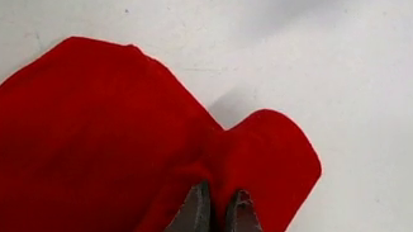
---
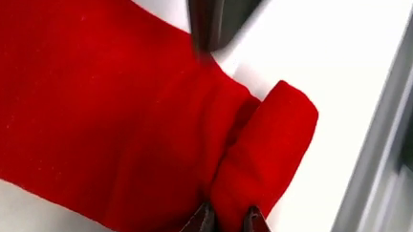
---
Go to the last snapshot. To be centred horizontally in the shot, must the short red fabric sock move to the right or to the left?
Right.
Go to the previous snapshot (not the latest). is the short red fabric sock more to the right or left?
Left.
